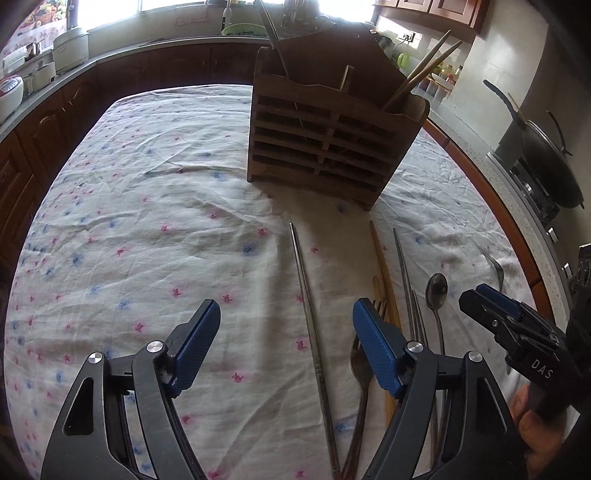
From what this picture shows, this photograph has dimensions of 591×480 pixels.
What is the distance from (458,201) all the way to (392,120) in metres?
0.264

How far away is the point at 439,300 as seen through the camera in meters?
0.184

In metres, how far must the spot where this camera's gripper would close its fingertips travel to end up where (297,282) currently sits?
0.049

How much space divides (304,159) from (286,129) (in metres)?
0.036

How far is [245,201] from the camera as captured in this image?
216 mm

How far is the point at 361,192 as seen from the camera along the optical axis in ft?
0.745

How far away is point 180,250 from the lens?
6.87 inches

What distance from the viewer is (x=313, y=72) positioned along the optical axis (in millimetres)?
178

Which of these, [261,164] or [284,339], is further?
[261,164]

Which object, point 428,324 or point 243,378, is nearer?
point 243,378

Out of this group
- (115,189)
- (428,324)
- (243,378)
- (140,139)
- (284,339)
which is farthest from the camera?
(140,139)

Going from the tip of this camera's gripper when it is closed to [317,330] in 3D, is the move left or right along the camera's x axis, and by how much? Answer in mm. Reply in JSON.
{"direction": "right", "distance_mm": 25}

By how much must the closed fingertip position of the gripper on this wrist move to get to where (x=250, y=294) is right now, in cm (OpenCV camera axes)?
(-2.5, 0.4, 3.5)

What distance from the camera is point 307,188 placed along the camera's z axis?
0.240 meters

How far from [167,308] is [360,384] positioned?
15.2cm

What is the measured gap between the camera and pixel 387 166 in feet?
0.644

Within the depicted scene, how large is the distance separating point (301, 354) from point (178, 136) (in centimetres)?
29.7

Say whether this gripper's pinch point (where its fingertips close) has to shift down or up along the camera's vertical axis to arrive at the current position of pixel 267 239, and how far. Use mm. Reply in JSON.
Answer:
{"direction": "up", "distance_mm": 38}

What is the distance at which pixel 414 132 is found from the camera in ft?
0.523

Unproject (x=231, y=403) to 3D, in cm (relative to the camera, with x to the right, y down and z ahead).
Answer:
(-3.4, 10.4, 11.9)

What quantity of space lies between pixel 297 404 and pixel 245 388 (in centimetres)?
3.7

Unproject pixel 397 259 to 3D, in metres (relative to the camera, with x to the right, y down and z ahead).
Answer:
(0.114, 0.018, 0.211)

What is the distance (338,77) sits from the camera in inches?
7.02

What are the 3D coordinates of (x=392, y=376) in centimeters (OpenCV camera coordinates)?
(3.8, 4.8, 6.5)

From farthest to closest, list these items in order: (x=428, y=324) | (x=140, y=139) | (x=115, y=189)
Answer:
(x=140, y=139), (x=115, y=189), (x=428, y=324)

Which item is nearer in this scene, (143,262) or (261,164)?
(143,262)
